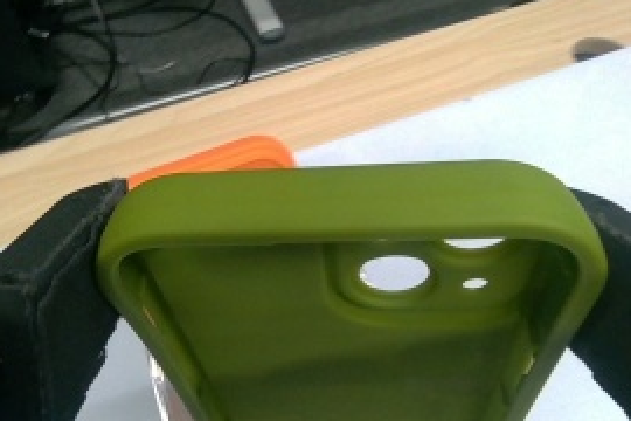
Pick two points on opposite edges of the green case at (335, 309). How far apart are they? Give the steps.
Real size ≈ 7.3 cm
Edges: (120, 309), (587, 309)
Size in pixels = 587 − 120 = 467 px
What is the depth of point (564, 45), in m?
0.44
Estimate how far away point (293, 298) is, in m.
0.09
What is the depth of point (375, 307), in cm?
9.2
